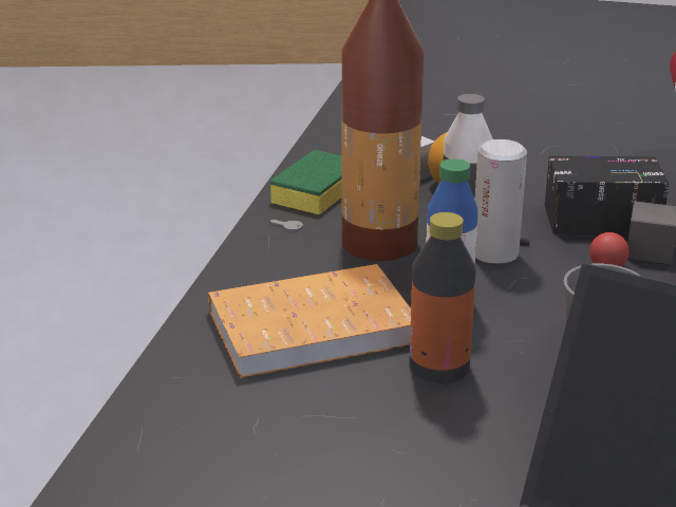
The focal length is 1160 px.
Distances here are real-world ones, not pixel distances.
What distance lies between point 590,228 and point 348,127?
12.80 inches

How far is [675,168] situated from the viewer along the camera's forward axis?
1.53 m

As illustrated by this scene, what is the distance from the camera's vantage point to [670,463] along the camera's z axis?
888mm

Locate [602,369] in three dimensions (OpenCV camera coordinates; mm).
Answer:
(210, 92, 918)

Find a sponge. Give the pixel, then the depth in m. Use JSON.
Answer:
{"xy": [308, 183], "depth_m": 1.415}

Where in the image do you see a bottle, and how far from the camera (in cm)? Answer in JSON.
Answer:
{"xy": [442, 303], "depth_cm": 105.7}

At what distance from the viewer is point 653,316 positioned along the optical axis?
907 millimetres

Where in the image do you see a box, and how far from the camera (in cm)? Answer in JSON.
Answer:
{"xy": [600, 191], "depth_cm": 133.9}

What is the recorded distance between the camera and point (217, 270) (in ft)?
4.23

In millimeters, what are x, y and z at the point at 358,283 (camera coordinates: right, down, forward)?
(22, 32, 1217)

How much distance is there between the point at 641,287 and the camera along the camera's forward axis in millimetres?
914

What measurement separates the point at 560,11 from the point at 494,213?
39.55 inches

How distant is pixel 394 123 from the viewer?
1.23 meters

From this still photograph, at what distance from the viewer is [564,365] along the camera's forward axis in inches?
36.64

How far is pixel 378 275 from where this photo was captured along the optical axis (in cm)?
123.2

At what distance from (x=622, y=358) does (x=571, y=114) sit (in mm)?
845
